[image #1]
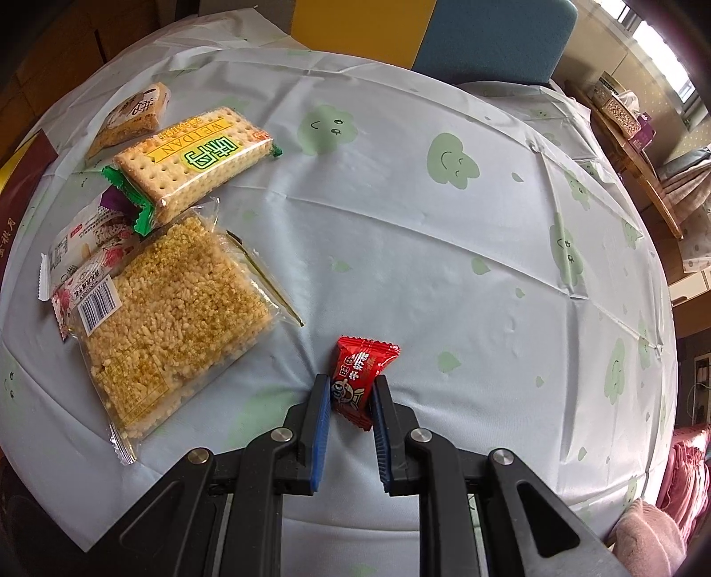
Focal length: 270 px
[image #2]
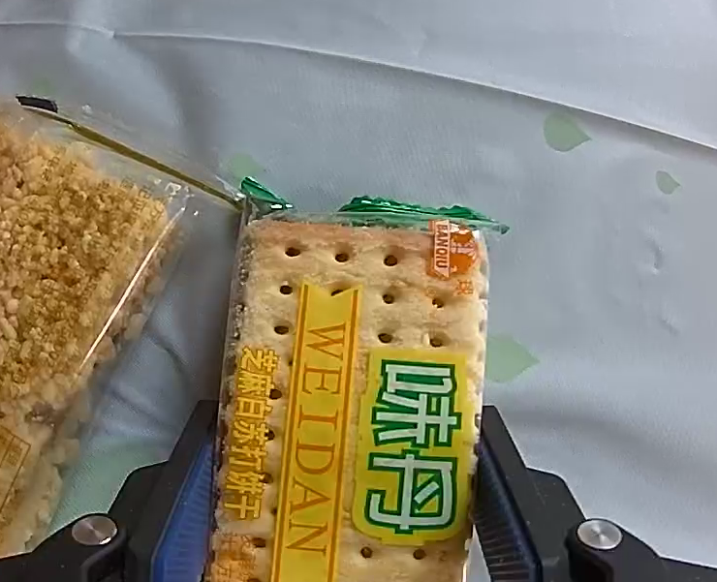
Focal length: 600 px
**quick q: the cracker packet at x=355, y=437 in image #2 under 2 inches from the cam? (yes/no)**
no

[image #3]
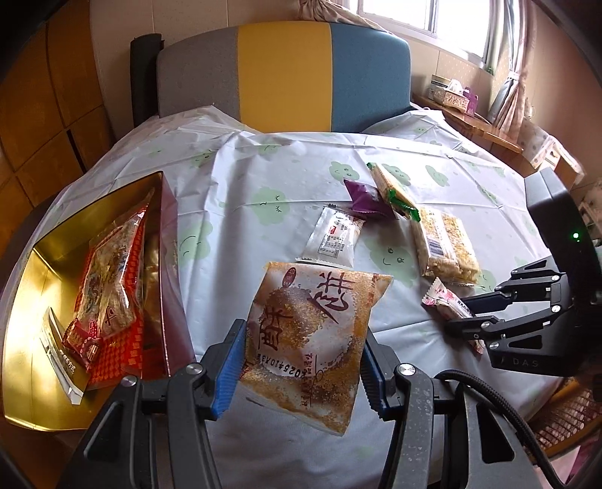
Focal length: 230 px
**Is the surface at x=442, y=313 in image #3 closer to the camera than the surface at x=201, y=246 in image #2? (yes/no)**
no

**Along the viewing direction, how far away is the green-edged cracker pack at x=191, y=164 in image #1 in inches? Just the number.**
4.2

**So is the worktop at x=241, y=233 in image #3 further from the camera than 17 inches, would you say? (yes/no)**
no

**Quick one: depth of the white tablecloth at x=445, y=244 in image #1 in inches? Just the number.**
6.1

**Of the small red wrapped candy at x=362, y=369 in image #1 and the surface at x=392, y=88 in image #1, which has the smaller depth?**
small red wrapped candy at x=362, y=369 in image #1

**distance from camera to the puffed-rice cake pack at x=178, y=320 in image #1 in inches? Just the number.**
3.9

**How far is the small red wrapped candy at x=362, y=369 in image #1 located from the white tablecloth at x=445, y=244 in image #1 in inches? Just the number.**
3.6

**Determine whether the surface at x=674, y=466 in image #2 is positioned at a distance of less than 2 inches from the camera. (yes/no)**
no

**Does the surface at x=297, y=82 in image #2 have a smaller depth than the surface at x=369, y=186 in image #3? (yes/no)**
yes

